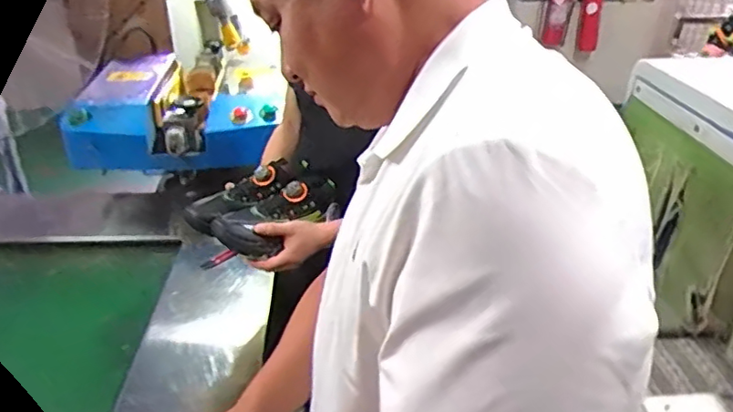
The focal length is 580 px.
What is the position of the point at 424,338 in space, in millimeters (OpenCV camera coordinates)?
(38, 87, 378)

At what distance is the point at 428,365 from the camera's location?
0.37m

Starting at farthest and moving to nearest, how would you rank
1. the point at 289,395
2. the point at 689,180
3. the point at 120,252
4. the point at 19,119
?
the point at 19,119 → the point at 120,252 → the point at 689,180 → the point at 289,395

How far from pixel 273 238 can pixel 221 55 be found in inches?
35.94

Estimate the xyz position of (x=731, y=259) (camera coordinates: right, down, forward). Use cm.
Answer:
(46.2, 6.8, 73.4)

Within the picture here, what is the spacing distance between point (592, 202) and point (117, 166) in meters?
1.37

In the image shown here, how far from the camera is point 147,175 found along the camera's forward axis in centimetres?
150.4

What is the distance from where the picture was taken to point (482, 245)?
352mm

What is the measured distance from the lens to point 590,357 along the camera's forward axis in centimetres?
35.1

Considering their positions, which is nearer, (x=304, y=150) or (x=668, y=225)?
(x=668, y=225)

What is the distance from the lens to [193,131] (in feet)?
4.68

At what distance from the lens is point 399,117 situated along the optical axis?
1.712 feet

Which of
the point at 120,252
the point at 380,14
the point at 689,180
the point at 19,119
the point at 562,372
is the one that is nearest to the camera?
the point at 562,372

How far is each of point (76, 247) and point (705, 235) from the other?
1.35 metres

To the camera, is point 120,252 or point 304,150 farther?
point 120,252

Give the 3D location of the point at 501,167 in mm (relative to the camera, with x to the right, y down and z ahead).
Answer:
(82, -23, 350)

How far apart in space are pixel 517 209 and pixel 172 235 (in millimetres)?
1201

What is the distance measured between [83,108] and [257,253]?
765 mm

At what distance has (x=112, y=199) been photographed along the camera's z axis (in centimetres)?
156.1

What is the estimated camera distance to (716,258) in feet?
2.50

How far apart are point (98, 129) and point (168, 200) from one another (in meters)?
0.28

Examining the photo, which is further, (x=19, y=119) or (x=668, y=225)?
(x=19, y=119)

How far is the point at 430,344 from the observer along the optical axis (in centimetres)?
37.4
